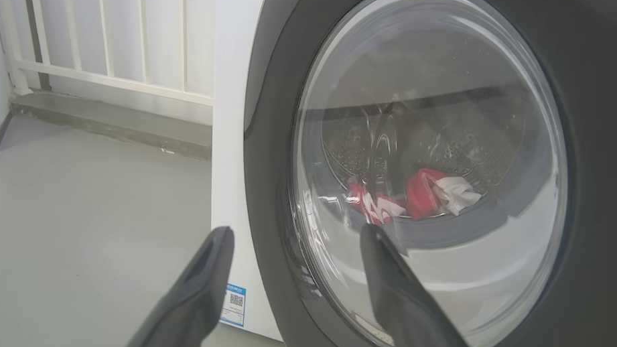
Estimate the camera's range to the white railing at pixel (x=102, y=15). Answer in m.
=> around 1.36 m
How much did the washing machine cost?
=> The photo can't tell what the washing machine cost.
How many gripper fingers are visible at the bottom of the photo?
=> There are two gripper fingers visible.
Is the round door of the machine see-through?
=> Yes, the round door is see-through.
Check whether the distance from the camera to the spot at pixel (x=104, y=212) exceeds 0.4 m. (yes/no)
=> yes
